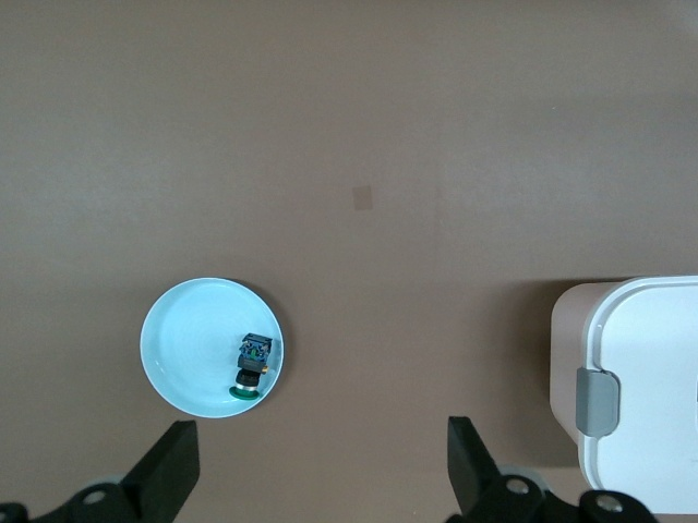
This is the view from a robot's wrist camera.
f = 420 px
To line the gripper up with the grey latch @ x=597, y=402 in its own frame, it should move 242 mm to the right and 88 mm down.
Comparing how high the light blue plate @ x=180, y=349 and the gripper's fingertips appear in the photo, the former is higher.
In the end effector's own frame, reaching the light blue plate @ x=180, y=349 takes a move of 217 mm to the left, 81 mm down and 385 mm forward.
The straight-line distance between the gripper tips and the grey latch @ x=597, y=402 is 344 mm.
